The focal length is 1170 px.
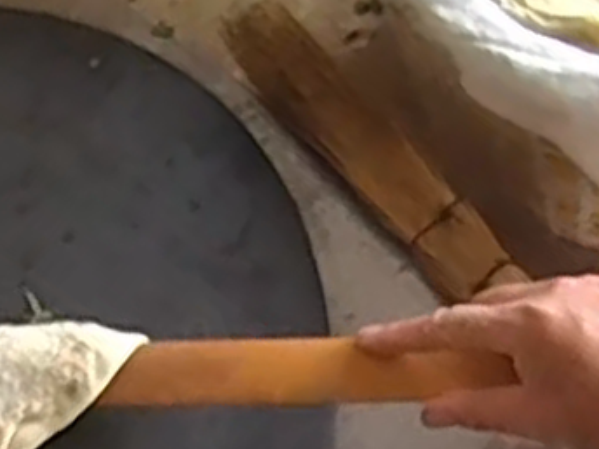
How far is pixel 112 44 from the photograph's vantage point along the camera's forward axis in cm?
76.8

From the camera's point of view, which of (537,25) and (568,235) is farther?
(568,235)

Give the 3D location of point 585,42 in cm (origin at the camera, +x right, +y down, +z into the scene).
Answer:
(15.6, -9.9, 63.3)

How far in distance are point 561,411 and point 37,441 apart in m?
0.246

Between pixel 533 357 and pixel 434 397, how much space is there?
0.204 ft

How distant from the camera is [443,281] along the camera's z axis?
689mm

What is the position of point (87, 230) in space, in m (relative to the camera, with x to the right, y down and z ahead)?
(-0.122, 0.005, 0.709)

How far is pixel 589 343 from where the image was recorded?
0.500 metres

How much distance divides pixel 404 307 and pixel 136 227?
0.165 metres

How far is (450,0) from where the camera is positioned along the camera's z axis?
25.36 inches

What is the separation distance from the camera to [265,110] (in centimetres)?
78.3

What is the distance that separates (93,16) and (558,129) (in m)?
0.352

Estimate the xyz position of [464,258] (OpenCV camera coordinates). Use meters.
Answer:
(0.096, 0.020, 0.675)

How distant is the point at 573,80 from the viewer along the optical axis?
24.15 inches

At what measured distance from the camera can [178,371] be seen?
1.861 feet

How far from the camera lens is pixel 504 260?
66.3cm

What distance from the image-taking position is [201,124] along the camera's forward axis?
732mm

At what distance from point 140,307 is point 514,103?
23.9 cm
